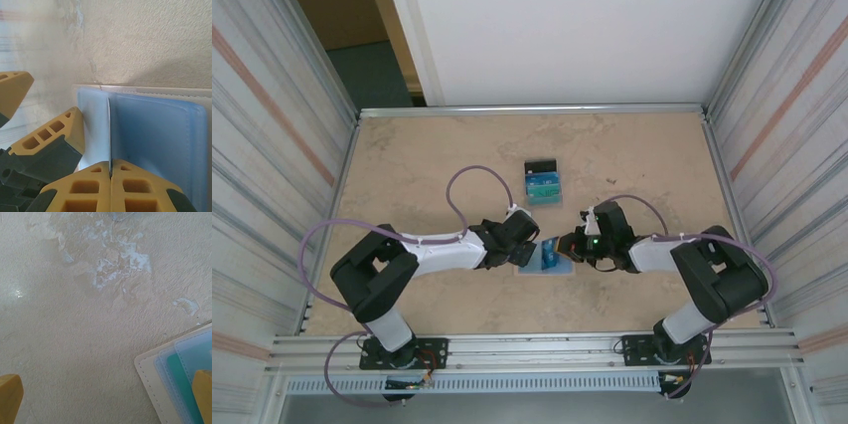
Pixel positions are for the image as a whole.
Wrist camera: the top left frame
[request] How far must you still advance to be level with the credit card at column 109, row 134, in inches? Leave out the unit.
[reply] 1.1
